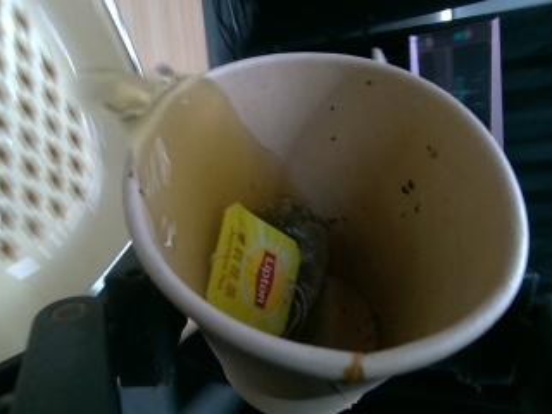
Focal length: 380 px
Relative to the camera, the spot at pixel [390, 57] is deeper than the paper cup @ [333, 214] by one hundred seventy-one centimetres.
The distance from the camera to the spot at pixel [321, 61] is nine centimetres.
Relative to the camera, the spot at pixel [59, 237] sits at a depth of twenty-six centimetres.
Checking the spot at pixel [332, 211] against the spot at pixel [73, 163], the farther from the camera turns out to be the spot at pixel [73, 163].
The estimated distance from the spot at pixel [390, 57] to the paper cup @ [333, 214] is one hundred ninety-four centimetres.
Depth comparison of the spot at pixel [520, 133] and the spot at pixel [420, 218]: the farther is the spot at pixel [520, 133].
